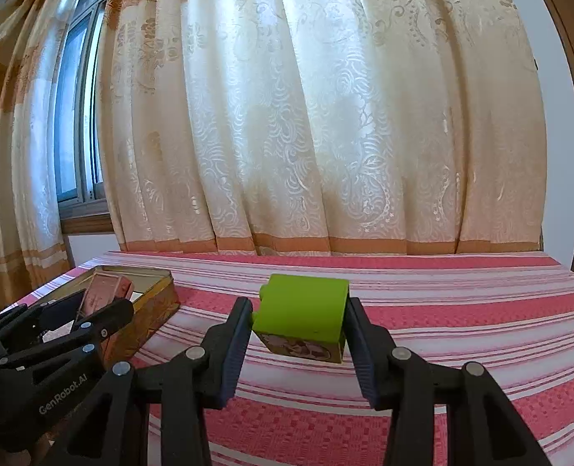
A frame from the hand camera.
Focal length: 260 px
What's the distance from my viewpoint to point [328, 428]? 151 millimeters
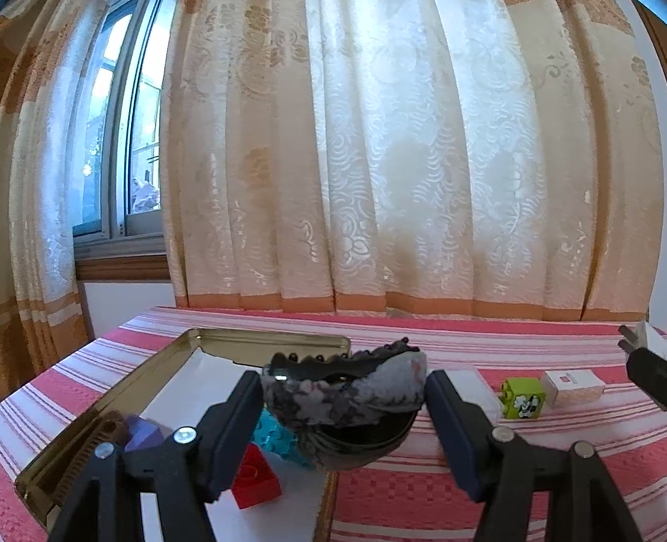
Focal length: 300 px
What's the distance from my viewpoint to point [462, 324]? 472 millimeters
